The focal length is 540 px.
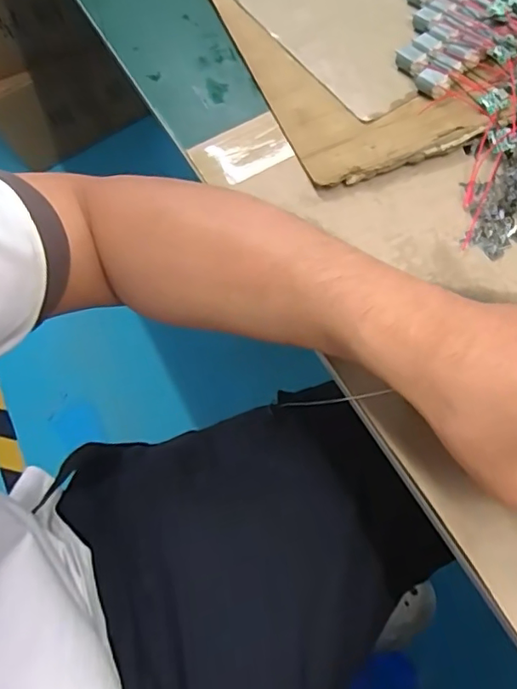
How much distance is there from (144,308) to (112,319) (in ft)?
3.016

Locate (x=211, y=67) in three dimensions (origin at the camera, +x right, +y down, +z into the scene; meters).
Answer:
(-0.043, -0.251, 0.463)

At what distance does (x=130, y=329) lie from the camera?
127.0cm

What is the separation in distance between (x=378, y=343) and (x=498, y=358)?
0.179 ft

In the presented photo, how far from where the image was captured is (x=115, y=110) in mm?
1387

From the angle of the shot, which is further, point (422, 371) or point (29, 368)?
point (29, 368)

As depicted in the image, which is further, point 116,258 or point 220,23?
point 220,23

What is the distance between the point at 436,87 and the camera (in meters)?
0.376

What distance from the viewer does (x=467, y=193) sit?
0.358 m

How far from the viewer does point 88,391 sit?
1.268 metres

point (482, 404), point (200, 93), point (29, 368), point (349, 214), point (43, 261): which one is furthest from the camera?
point (29, 368)

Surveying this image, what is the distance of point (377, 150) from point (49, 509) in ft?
1.210

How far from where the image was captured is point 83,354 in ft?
4.166

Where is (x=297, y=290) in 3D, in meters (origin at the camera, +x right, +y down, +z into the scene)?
(0.021, -0.030, 0.279)

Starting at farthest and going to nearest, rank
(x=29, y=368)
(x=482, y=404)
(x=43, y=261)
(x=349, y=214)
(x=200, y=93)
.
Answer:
(x=29, y=368), (x=200, y=93), (x=349, y=214), (x=43, y=261), (x=482, y=404)

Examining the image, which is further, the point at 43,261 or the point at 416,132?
the point at 416,132

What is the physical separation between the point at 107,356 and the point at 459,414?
111.1cm

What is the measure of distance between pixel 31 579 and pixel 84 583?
0.083m

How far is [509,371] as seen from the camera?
0.753 ft

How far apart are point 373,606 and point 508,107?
0.367m

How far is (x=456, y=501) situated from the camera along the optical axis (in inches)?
11.48

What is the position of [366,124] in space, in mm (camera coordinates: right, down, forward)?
(84, -173, 394)

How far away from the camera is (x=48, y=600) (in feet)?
1.131
